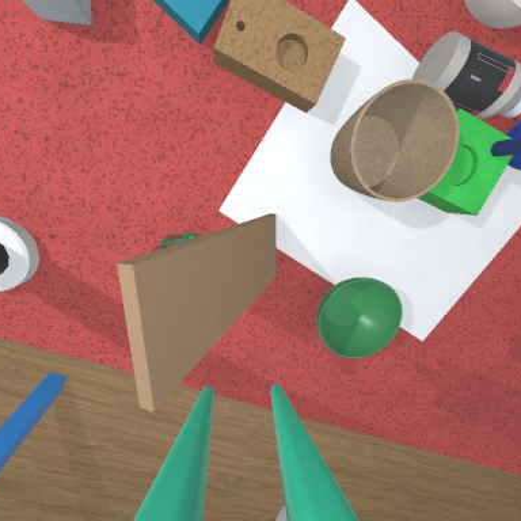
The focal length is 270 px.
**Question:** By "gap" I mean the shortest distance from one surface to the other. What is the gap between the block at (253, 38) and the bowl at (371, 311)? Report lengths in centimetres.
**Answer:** 20.8

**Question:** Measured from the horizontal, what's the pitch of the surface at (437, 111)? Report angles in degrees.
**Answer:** 85

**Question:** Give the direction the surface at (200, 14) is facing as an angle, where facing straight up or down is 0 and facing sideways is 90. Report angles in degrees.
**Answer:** 1

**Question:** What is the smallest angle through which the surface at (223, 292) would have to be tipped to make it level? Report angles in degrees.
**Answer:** 62

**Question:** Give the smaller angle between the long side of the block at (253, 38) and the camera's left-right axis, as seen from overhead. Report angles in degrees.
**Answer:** 25

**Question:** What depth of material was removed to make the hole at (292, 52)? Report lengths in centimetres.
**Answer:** 1.1

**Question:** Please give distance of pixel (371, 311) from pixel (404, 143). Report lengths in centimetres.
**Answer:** 22.7

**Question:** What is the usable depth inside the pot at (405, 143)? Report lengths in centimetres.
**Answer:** 7.2

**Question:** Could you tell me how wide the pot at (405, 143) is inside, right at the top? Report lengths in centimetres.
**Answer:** 10.6

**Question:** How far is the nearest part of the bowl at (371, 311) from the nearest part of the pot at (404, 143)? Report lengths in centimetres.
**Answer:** 9.8

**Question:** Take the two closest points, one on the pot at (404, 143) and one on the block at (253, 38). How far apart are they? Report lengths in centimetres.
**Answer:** 3.9

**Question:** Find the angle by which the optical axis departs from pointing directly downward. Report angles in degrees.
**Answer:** 18

